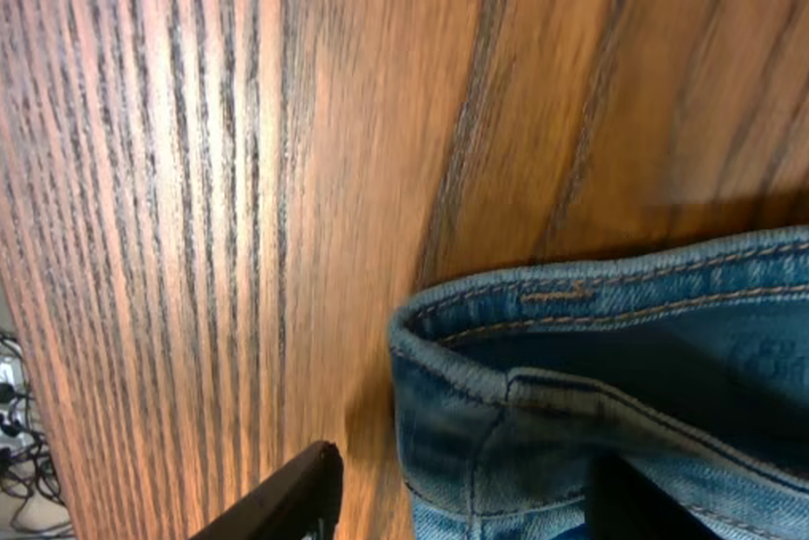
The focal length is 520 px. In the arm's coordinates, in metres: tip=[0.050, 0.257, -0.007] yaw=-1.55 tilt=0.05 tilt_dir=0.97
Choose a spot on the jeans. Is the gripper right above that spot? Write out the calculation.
Jeans: pixel (750, 359)
Spot straight below the gripper: (463, 471)
Error right in the picture ≈ 0.044 m
Error up in the picture ≈ 0.029 m
Picture right, in the arm's axes = (cos(yaw), sin(yaw)) = (cos(-1.55), sin(-1.55)) = (0.021, -1.000)
Picture up, in the arm's axes = (-sin(yaw), cos(yaw)) = (1.000, 0.021)
Move = error right × picture right + error up × picture up = 0.044 × (0.021, -1.000) + 0.029 × (1.000, 0.021) = (0.030, -0.043) m
New position = tip + move = (0.050, 0.257) + (0.030, -0.043) = (0.080, 0.214) m
Length of the move = √(0.030² + (-0.043)²) = 0.052 m
Lined up (within 0.02 m)? 0.052 ≥ 0.02, so no
